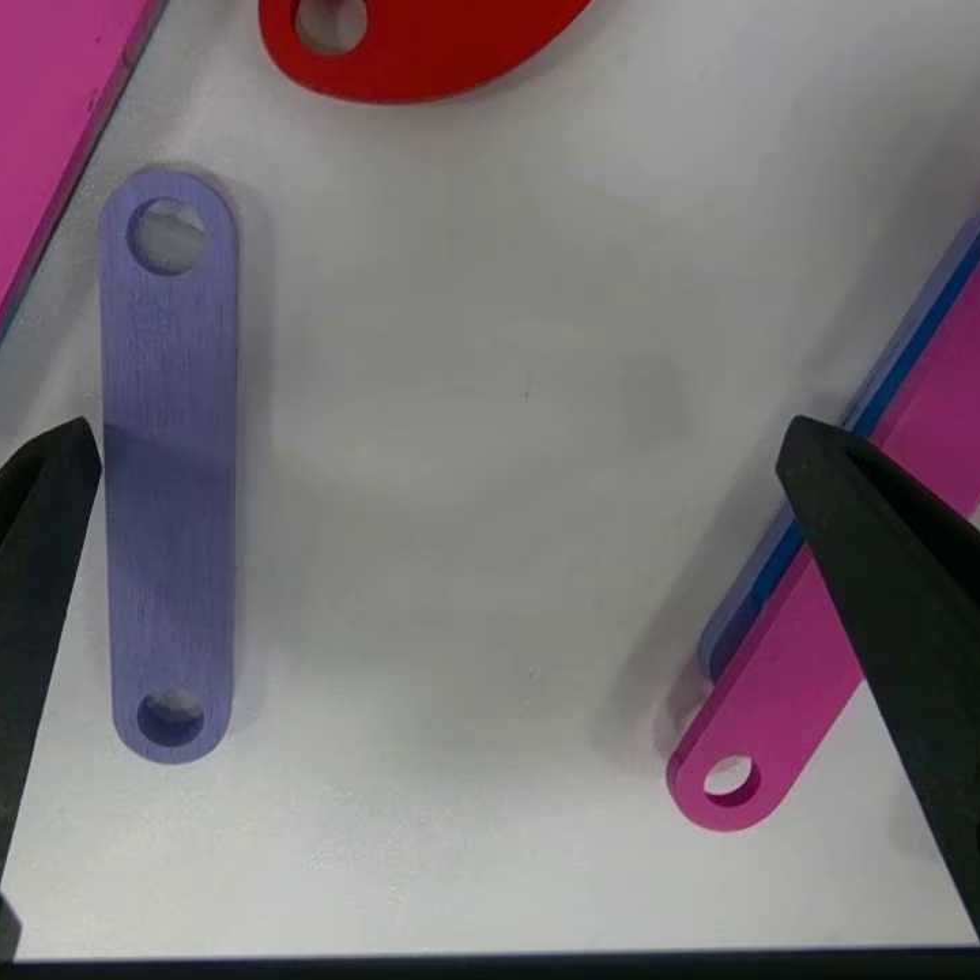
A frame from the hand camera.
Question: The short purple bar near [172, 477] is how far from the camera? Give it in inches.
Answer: It's 5.0 in away.

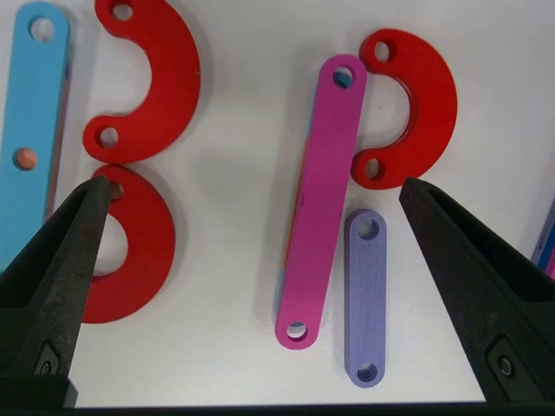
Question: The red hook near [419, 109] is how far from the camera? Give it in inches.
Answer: It's 6.4 in away.

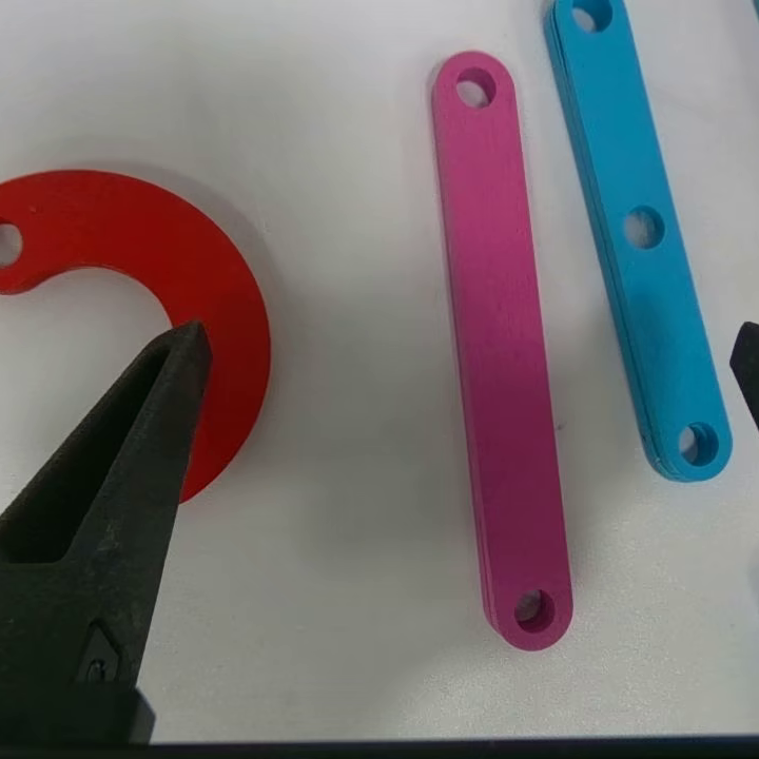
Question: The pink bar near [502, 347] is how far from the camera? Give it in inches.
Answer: It's 5.9 in away.

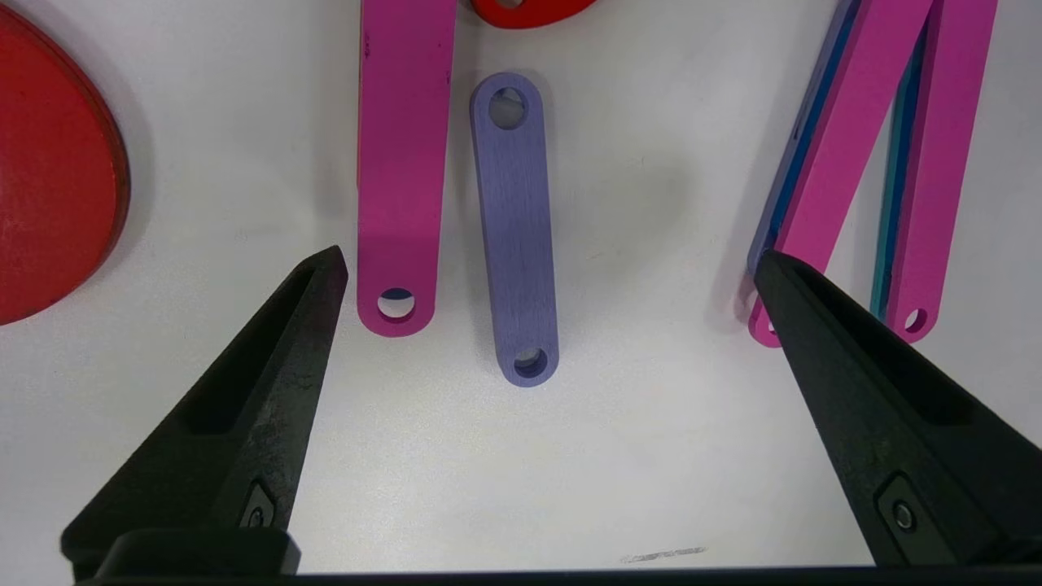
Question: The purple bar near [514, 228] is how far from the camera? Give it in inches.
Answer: It's 5.5 in away.

